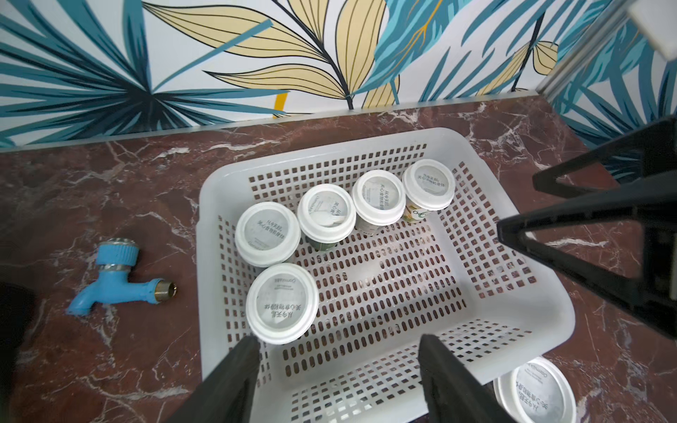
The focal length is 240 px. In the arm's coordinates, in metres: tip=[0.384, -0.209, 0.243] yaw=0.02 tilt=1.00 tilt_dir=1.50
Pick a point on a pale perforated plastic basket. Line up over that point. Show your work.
Pale perforated plastic basket: pixel (426, 278)
Spot straight below the gripper: (311, 352)
Gap right in the image ≈ 0.162 m
Gap up in the image ≈ 0.088 m
Image right, in the arm's axes = (cos(yaw), sin(yaw)) = (cos(0.02), sin(0.02)) = (1.000, 0.020)
Image up, in the arm's axes = (-sin(yaw), cos(yaw)) = (-0.020, 1.000)
Move = gap right × image right + gap up × image up = 0.162 × (1.000, 0.020) + 0.088 × (-0.020, 1.000) = (0.160, 0.091) m
New position = tip + move = (0.384, -0.209) + (0.160, 0.091) = (0.544, -0.118) m
Distance to move = √(0.160² + 0.091²) = 0.184 m
Lined up before moving (within 0.02 m)? 0.184 ≥ 0.02, so no
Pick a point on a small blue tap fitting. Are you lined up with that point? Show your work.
Small blue tap fitting: pixel (111, 289)
Spot straight below the gripper: (311, 352)
Gap right in the image ≈ -0.238 m
Gap up in the image ≈ 0.060 m
Image right, in the arm's axes = (cos(yaw), sin(yaw)) = (cos(0.02), sin(0.02)) = (1.000, 0.020)
Image up, in the arm's axes = (-sin(yaw), cos(yaw)) = (-0.020, 1.000)
Move = gap right × image right + gap up × image up = -0.238 × (1.000, 0.020) + 0.060 × (-0.020, 1.000) = (-0.239, 0.055) m
New position = tip + move = (0.384, -0.209) + (-0.239, 0.055) = (0.145, -0.154) m
Distance to move = √((-0.239)² + 0.055²) = 0.245 m
Lined up (within 0.02 m)? 0.245 ≥ 0.02, so no
